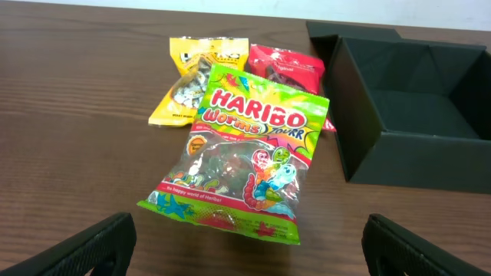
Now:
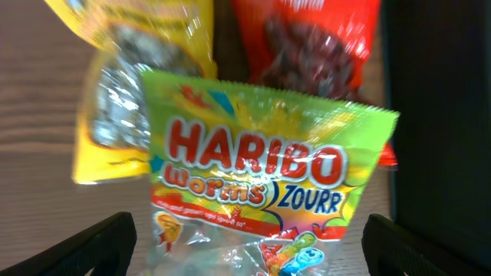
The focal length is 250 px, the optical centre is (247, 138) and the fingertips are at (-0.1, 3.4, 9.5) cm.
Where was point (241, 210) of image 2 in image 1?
[244, 134]
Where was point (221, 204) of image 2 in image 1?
[234, 129]
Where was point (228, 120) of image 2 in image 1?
[245, 93]
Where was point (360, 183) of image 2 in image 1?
[315, 129]
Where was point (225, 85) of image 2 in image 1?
[246, 77]
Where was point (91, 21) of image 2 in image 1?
[189, 63]
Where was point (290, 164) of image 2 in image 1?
[275, 117]
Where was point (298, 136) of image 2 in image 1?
[280, 104]
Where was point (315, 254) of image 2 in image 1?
[290, 168]
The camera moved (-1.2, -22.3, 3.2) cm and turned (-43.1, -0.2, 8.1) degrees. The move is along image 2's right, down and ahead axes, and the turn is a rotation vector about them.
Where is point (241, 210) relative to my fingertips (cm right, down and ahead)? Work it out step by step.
Same point in image 1: (244, 134)
Lens distortion: small
Without the rotation = (244, 134) rotated by (43.1, 0.2, -8.1) degrees = (226, -102)
Disparity in y = -102 - 210 = -312 px
Pixels from centre = -102 - 138 = -240 px
Depth = (focal length * move down - pixels from centre * move ahead) / disparity = (250 * (-22.3) - (-240) * 3.2) / (-312) = (-5575 - (-768)) / (-312) = -4807 / (-312) = 15.4 cm
Right of the camera = (x - centre x) * depth / focal length = (241 - 247) * 15.4 / 250 = -0.4 cm
Down from the camera = (y - centre y) * depth / focal length = (210 - 138) * 15.4 / 250 = 4.4 cm
Offset = (right, down, depth) - fingertips = (-0.4, 4.4, 15.4) - (-0.1, 3.4, 9.5) = (-0.3, 1.0, 5.9) cm
Is that point where the fingertips would close? no
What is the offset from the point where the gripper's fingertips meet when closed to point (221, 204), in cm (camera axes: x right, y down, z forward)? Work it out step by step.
Same point in image 1: (234, 129)
Lens distortion: small
Without the rotation = (234, 129) rotated by (43.1, 0.2, -8.1) degrees = (210, -109)
Disparity in y = -109 - 204 = -313 px
Pixels from centre = -109 - 138 = -247 px
Depth = (focal length * move down - pixels from centre * move ahead) / disparity = (250 * (-22.3) - (-247) * 3.2) / (-313) = (-5575 - (-790.4)) / (-313) = -4784.6 / (-313) = 15.3 cm
Right of the camera = (x - centre x) * depth / focal length = (221 - 247) * 15.3 / 250 = -1.6 cm
Down from the camera = (y - centre y) * depth / focal length = (204 - 138) * 15.3 / 250 = 4.0 cm
Offset = (right, down, depth) - fingertips = (-1.6, 4.0, 15.3) - (-0.1, 3.4, 9.5) = (-1.5, 0.6, 5.8) cm
Is that point where the fingertips would close? no
